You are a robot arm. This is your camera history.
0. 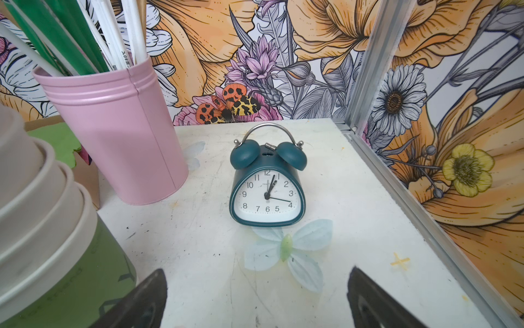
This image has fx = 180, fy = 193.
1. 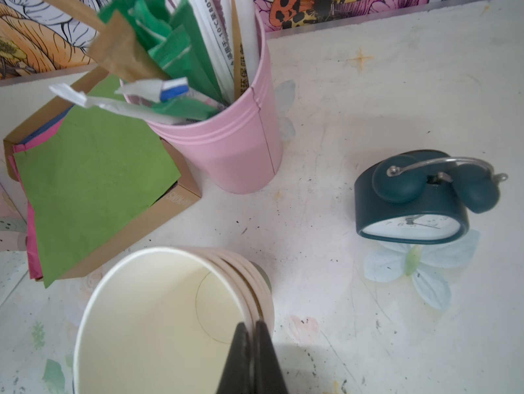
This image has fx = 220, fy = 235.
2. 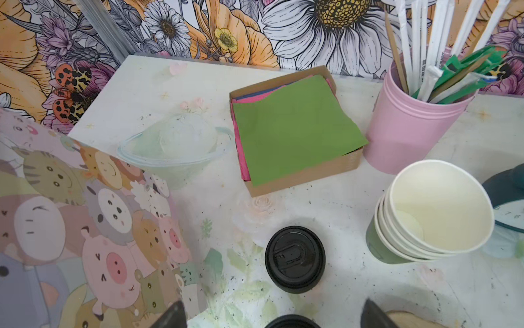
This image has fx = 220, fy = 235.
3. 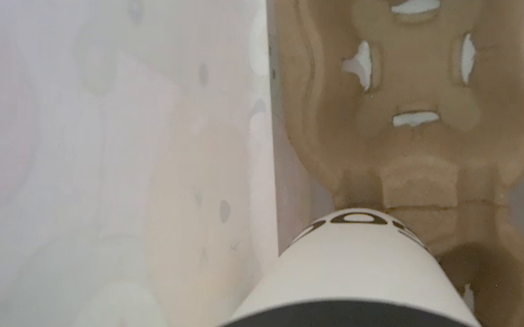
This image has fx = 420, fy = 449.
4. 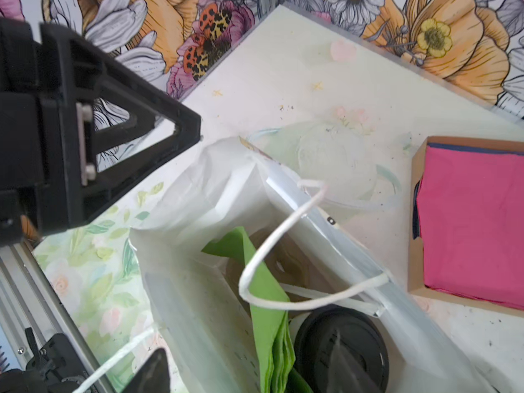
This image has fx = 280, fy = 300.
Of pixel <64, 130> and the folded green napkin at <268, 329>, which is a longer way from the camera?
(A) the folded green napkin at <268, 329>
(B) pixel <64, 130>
A
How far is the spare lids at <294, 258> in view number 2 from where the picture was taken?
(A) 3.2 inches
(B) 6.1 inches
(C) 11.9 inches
C
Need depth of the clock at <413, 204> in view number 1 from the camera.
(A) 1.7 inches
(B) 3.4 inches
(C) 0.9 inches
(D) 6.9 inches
D
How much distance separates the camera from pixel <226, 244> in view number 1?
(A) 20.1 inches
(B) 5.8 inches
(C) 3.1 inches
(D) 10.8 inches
D
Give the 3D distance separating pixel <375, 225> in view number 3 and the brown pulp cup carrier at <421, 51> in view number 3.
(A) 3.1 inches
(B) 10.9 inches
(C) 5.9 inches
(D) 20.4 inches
A
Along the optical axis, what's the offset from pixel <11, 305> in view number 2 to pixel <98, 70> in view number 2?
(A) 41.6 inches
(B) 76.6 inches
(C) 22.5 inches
C
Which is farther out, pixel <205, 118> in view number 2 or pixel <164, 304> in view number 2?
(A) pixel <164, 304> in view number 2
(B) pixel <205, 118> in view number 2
B
